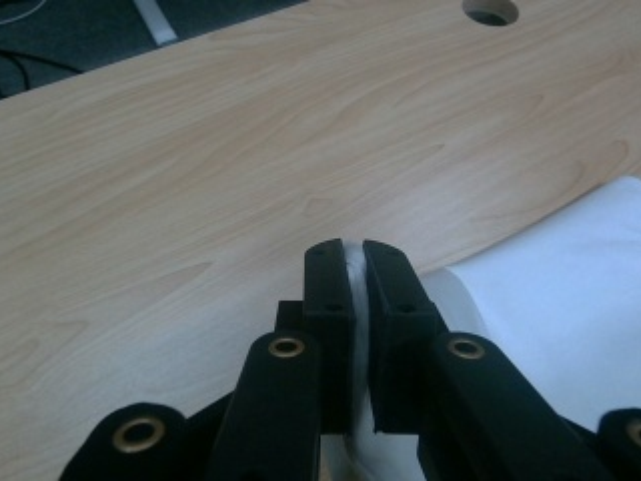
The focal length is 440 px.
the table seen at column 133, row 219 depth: 26.2cm.
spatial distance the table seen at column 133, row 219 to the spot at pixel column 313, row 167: 11.8cm.
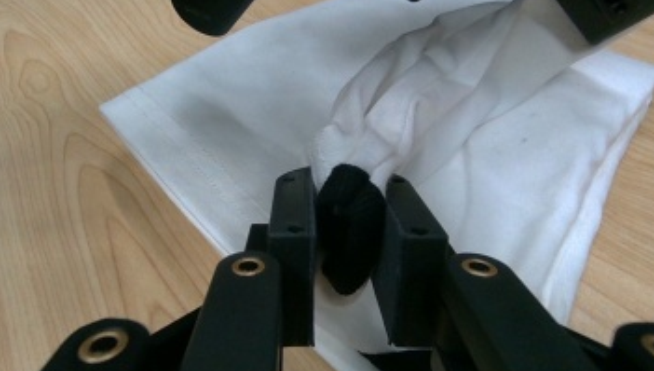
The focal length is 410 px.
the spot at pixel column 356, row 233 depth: 8.9cm.
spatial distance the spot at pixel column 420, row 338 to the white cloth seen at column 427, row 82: 9.1cm.
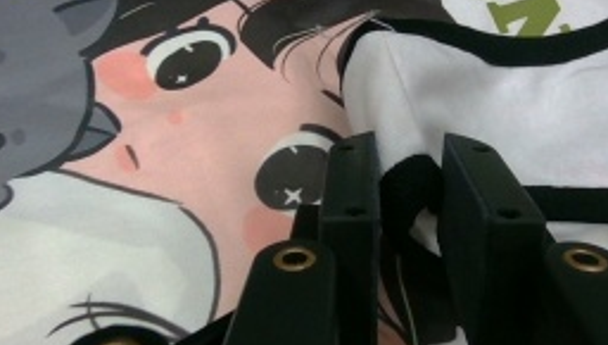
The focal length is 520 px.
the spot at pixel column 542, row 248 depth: 6.7cm.
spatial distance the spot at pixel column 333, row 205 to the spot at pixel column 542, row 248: 2.9cm.
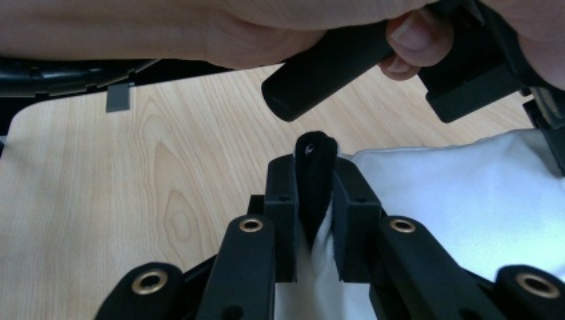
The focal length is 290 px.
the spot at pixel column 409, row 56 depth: 10.2cm.
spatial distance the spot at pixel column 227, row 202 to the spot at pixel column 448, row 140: 22.3cm.
